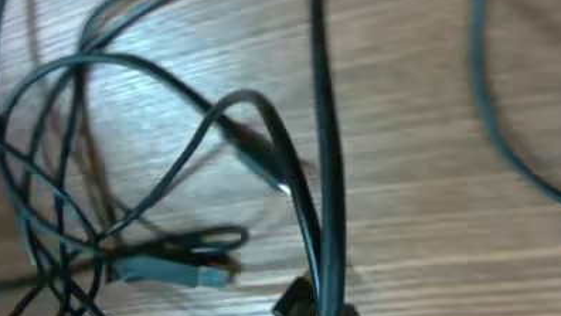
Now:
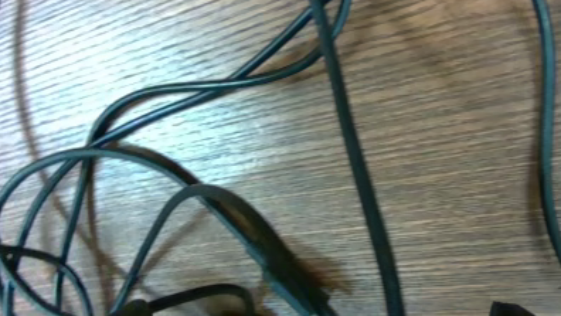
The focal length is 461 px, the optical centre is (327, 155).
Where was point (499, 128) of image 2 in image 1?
[442, 7]
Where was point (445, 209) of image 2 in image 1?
[396, 84]
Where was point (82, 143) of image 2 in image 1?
[73, 46]
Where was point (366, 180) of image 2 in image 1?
[326, 63]
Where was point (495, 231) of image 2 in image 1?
[440, 103]
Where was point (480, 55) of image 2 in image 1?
out of view
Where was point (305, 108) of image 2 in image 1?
out of view
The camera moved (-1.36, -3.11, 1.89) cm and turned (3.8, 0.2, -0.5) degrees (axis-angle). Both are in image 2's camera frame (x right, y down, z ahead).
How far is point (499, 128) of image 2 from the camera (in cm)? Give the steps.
Same point in image 1: (442, 7)
Lens distortion: small
With the camera's turn undone = (442, 7) rotated by (-3.8, -0.2, 0.5) degrees = (439, 41)
Parallax in y = 41 - 128 = -87 px
Pixels from centre = 41 - 155 = -114 px
Depth = (focal length × move down - pixels from centre × move ahead) / parallax = (461 × (-3.11) - (-114) × 1.89) / (-87) = (-1433.71 - (-215.46)) / (-87) = -1218.25 / (-87) = 14.0 cm
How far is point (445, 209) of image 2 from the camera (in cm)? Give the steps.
Same point in image 1: (396, 84)
Lens distortion: small
With the camera's turn undone = (396, 84) rotated by (-3.8, -0.2, 0.5) degrees = (394, 116)
Parallax in y = 116 - 209 = -93 px
Pixels from centre = 116 - 155 = -39 px
Depth = (focal length × move down - pixels from centre × move ahead) / parallax = (461 × (-3.11) - (-39) × 1.89) / (-93) = (-1433.71 - (-73.71)) / (-93) = -1360 / (-93) = 14.6 cm
